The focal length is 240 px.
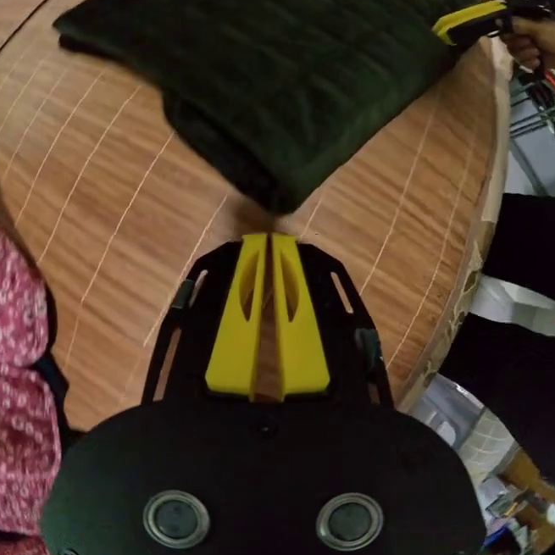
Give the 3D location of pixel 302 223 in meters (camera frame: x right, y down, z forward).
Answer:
(0.023, -0.047, 0.205)

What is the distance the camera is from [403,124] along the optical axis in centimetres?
20.8

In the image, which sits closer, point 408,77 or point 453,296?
point 408,77

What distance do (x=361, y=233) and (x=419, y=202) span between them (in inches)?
3.25

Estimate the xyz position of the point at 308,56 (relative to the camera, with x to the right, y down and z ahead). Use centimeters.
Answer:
(3.1, -19.1, 15.0)

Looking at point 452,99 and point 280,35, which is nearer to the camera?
point 280,35

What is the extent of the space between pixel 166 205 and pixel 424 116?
11.83 inches

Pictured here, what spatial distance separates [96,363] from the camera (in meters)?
0.197

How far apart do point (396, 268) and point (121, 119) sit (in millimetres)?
313

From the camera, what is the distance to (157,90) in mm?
167

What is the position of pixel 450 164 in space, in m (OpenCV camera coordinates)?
(0.211, -0.126, 0.222)

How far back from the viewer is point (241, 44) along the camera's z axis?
0.141 metres

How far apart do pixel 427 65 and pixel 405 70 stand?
51 mm

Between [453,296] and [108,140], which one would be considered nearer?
[108,140]

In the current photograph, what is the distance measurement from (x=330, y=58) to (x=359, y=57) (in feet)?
0.104

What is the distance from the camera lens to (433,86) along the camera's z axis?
205 millimetres

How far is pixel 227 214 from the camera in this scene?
0.195 metres

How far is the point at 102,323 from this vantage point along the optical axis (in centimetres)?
19.2

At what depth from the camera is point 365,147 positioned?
20.6 centimetres

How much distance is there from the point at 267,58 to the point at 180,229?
0.168 meters

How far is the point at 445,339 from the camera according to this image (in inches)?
9.78
